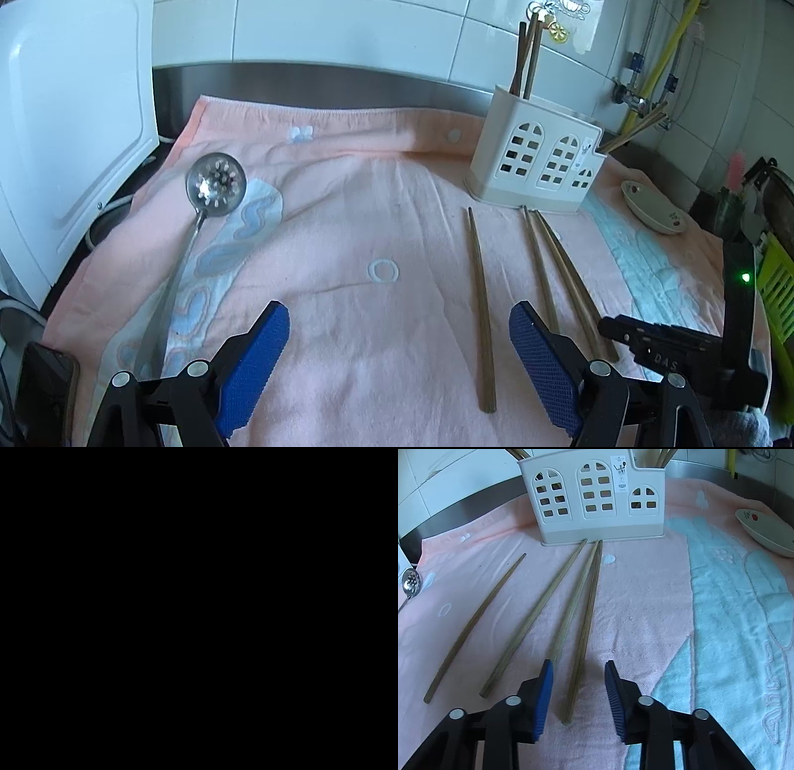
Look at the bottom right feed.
what's the gap in depth from the others at pixel (468, 627) to the spot at pixel (713, 548)
Answer in cm.
5.9 cm
Relative to the camera, is the spot at pixel (617, 763) farther off than the white utensil holder at pixel (593, 496)? Return a boolean.
false
The spot at pixel (582, 621) or the spot at pixel (577, 544), farther from camera?
the spot at pixel (577, 544)
Looking at this photo, what's the depth of the spot at pixel (563, 631)? Answer in cm.
16.3 cm
What's the distance between the others at pixel (468, 627) and the white utensil holder at pixel (593, 496)? Answer in cm.
22.3 cm
From the camera, how far is the spot at pixel (494, 634)? Answer in cm.
16.9 cm
If you stretched a string from the spot at pixel (458, 641) straight to the spot at pixel (617, 763), how long would it be? Answer in cm.
19.2 cm
